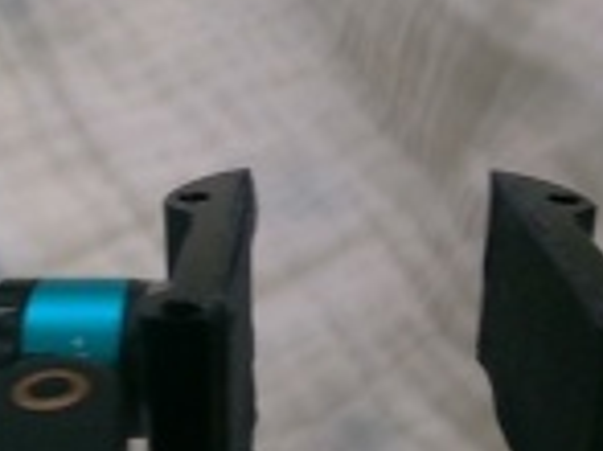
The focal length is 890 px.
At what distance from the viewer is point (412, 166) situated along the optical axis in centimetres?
16.9

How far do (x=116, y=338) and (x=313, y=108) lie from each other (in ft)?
0.341

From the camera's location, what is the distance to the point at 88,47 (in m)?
0.184

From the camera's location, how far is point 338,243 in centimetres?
15.9

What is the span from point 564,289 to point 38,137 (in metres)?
0.118

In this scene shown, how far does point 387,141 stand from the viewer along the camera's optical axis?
0.172 metres

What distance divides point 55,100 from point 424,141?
0.073 meters

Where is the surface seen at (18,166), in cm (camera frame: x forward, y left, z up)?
(16.6, 5.3, 1.1)

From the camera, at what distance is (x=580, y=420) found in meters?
0.077

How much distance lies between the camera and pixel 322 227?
0.160 metres

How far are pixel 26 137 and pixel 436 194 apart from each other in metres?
0.079

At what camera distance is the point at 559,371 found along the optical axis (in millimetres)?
82

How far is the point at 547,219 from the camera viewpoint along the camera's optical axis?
9.1cm

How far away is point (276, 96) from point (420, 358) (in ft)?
0.202

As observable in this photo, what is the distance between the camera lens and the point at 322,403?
142 millimetres

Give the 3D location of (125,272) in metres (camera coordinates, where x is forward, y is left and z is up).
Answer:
(0.151, 0.030, -0.008)

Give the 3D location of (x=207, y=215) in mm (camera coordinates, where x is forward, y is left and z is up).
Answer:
(87, 9, 1)

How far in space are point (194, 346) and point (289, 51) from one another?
0.397 feet
